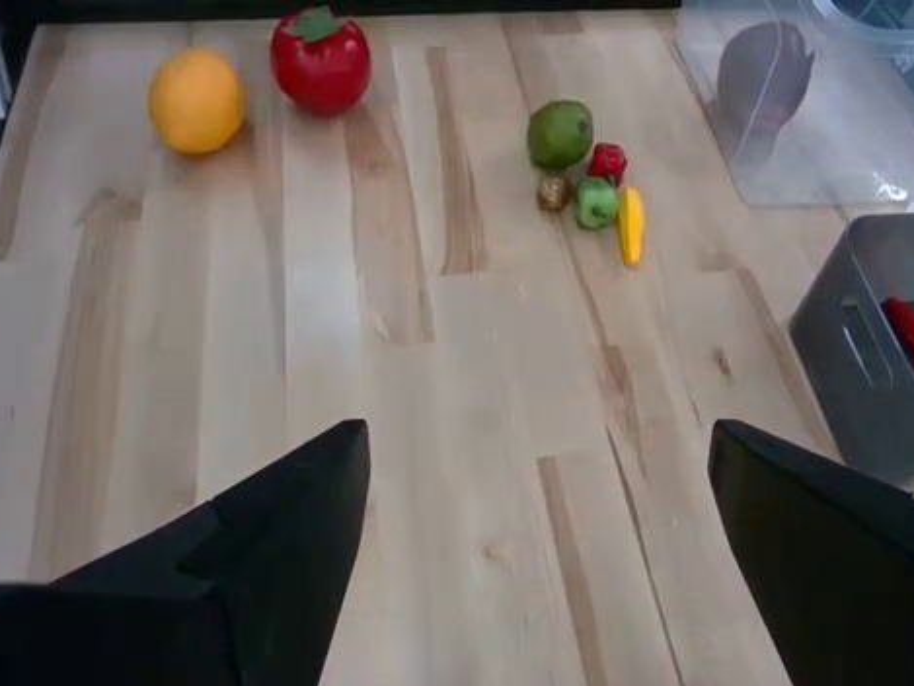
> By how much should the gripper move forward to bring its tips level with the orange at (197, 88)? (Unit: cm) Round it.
34 cm along the approach axis.
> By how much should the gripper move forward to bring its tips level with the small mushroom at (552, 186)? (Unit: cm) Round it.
35 cm along the approach axis.
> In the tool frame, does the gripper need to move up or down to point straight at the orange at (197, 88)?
The gripper should go up.
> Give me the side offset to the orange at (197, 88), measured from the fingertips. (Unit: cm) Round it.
Something like 20 cm left.
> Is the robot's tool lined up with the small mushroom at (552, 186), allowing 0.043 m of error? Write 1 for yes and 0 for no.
1
